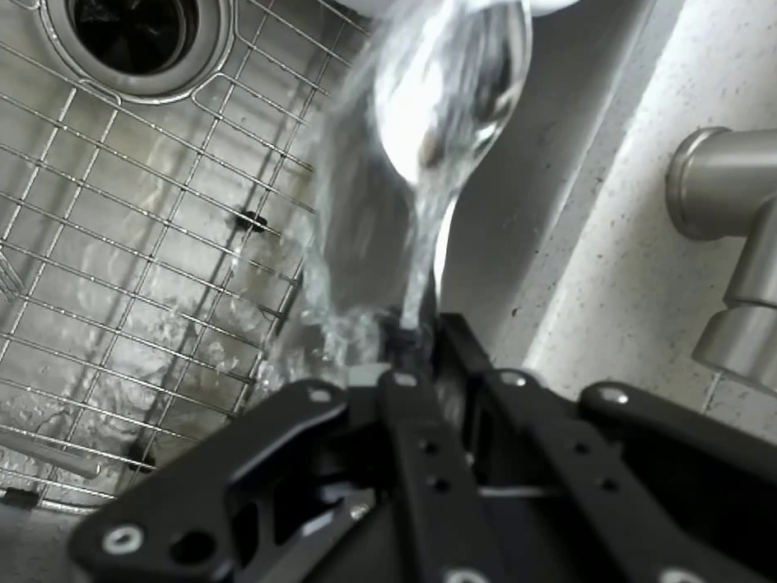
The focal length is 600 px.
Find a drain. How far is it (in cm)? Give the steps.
Location: (140, 40)
Edges: (53, 46), (229, 46)
Apparent span = 229 − 53 = 176 px
Real span ≈ 11.5 cm
Distance = focal length × real span / apparent span = 600 × 11.5 / 176 = 39.2 cm
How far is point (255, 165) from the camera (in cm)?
45.0
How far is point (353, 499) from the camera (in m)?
0.125
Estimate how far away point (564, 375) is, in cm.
28.0
